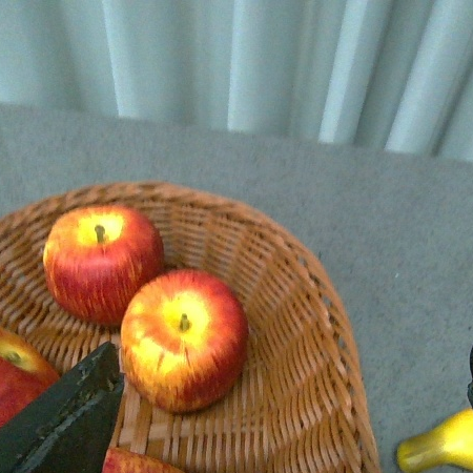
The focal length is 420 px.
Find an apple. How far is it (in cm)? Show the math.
Position in the image: (184, 338)
Edge pixels: (181, 412), (187, 270)
Apparent size = √((187 - 181)² + (412 - 270)²) = 142 px
True size ≈ 7.4 cm
Depth = focal length × true size / apparent size = 420 × 7.4 / 142 = 21.9 cm
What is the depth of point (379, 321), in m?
0.314
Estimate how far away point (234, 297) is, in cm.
22.2
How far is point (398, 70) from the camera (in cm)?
46.5
